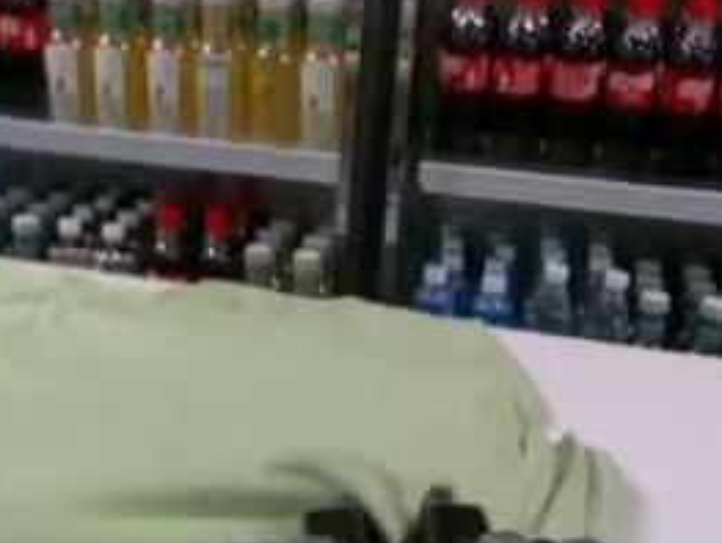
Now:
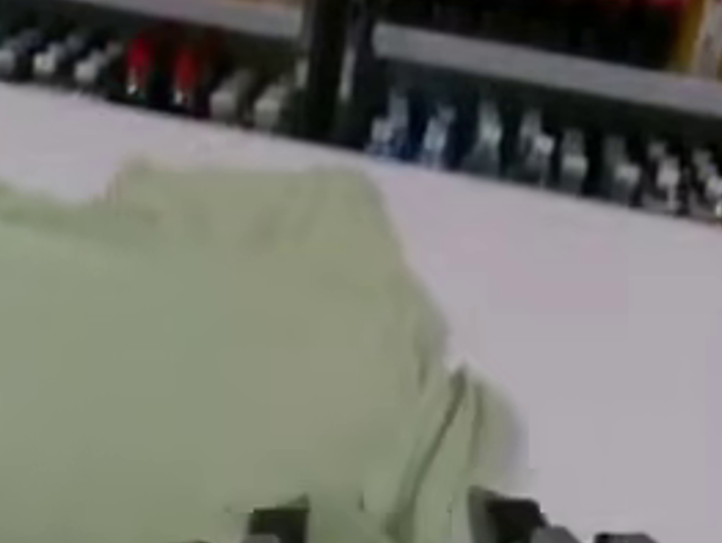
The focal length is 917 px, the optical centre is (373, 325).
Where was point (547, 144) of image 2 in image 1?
[620, 279]
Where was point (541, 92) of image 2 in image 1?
[607, 222]
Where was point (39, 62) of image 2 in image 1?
[65, 225]
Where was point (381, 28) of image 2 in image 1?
[427, 166]
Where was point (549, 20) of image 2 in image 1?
[613, 143]
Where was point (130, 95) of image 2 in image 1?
[160, 252]
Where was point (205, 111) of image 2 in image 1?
[240, 264]
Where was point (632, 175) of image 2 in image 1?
[721, 306]
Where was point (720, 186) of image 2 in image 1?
out of view
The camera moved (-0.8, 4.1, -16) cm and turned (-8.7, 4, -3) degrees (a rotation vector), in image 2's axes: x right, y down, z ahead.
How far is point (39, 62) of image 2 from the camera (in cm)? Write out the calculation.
Match in image 1: (65, 225)
Lens distortion: small
Without the rotation = (65, 225) rotated by (8.7, -4, 3) degrees = (-9, 57)
Disparity in x = -9 − 39 = -48 px
Pixels from centre = -9 − 373 = -382 px
Depth = (focal length × move right − pixels from centre × move ahead) ÷ disparity = (917 × (-0.8) − (-382) × (-16)) ÷ (-48) = (-733.6 − 6112) ÷ (-48) = -6845.6 ÷ (-48) = 142.6 cm
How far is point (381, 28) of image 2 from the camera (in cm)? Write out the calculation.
Match in image 1: (427, 166)
Lens distortion: small
Without the rotation = (427, 166) rotated by (8.7, -4, 3) degrees = (376, 20)
Disparity in y = 20 − 28 = -8 px, too small to triangulate
Estimated depth ≈ 132.5 cm
